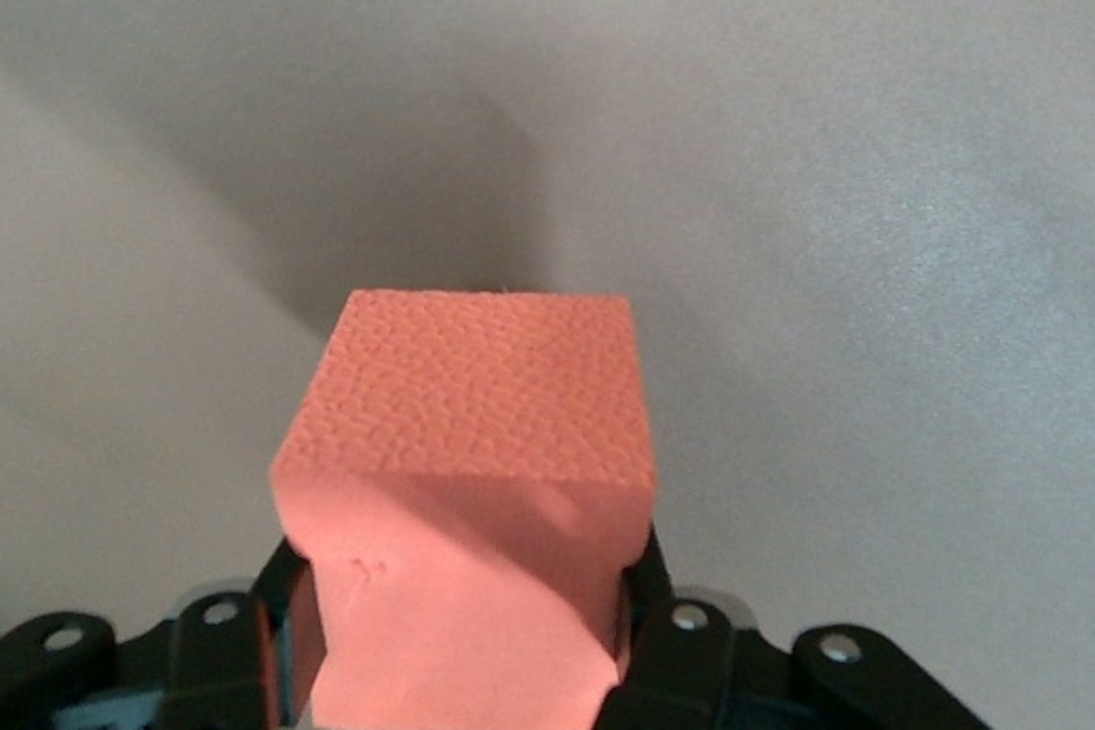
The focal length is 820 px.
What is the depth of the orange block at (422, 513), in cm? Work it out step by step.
Real size ≈ 5.8 cm
Edges: (278, 510), (650, 518)
Apparent size = √((650 − 278)² + (518 − 510)²) = 372 px
Depth = focal length × real size ÷ apparent size = 820 × 5.8 ÷ 372 = 12.8 cm
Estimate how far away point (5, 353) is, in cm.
25.6
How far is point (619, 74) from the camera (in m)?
0.20
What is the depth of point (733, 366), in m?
0.23
